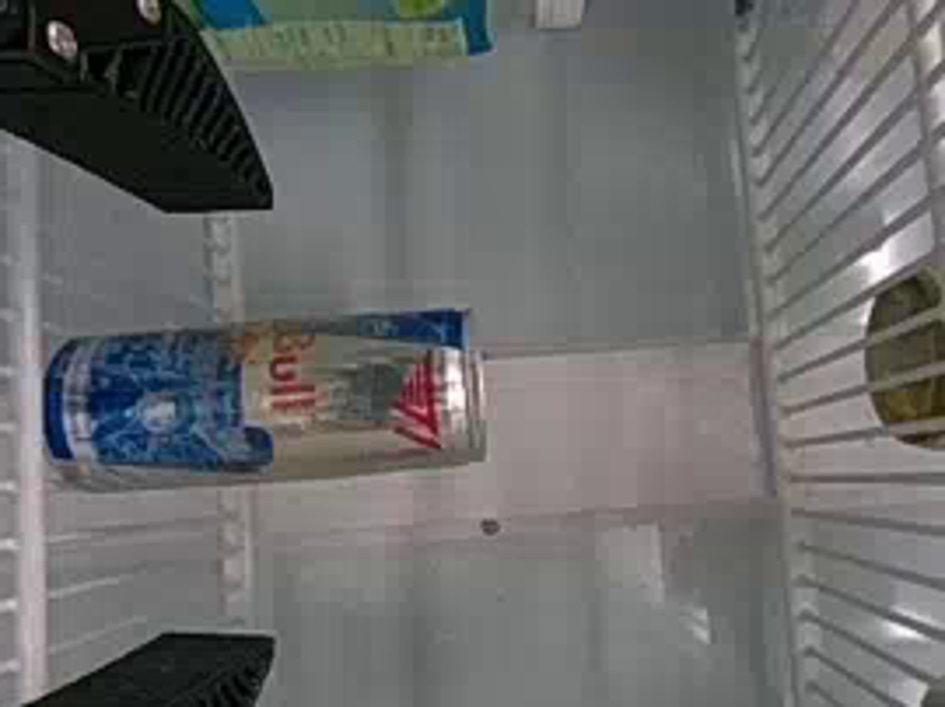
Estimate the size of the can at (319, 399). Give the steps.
Actual span ≈ 13.3 cm
Endpoints: (45, 416), (482, 389)
Apparent span = √((482 - 45)² + (416 - 389)²) = 438 px
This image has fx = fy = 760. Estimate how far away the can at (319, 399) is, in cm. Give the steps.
Distance = focal length × actual span / apparent span = 760 × 13.3 / 438 = 23.1 cm
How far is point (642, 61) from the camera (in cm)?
41.3
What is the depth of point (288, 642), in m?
0.40
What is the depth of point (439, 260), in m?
0.41
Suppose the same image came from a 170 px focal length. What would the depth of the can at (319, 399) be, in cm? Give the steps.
Distance = focal length × actual span / apparent span = 170 × 13.3 / 438 = 5.2 cm
